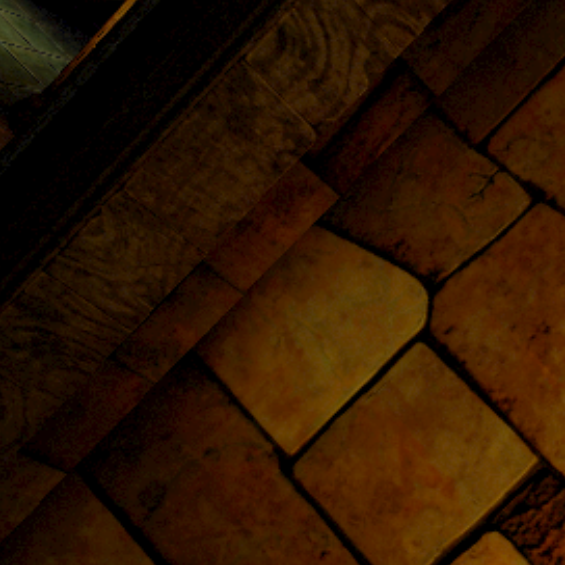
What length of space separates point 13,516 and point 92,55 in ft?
12.6

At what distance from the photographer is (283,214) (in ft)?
7.39

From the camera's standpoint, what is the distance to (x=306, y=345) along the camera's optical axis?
2354 mm

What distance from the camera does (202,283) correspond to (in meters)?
2.34

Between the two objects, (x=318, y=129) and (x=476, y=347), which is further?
(x=476, y=347)

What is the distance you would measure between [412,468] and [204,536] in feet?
2.58

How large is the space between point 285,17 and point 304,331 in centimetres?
105

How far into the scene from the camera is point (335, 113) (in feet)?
6.66

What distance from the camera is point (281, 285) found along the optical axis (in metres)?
2.35

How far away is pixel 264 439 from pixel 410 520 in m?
0.56

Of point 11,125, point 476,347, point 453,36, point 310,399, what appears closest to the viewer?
point 453,36

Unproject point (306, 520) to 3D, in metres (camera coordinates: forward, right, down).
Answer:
(2.42, 0.10, 0.79)

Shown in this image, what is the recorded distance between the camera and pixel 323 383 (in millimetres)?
2353

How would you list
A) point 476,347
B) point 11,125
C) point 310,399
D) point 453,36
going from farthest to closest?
point 11,125 > point 310,399 > point 476,347 > point 453,36

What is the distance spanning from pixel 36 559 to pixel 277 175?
1695mm

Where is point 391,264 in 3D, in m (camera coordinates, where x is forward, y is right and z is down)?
(2.24, 0.38, -0.07)

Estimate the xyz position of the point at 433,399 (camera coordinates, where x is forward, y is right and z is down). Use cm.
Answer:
(225, 51, 38)

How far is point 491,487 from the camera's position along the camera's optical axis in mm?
2194

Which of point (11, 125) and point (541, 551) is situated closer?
point (541, 551)

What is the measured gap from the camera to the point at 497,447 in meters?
2.18

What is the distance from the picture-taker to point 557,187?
2055 millimetres

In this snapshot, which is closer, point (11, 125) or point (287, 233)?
point (287, 233)

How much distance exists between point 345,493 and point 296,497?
18 cm
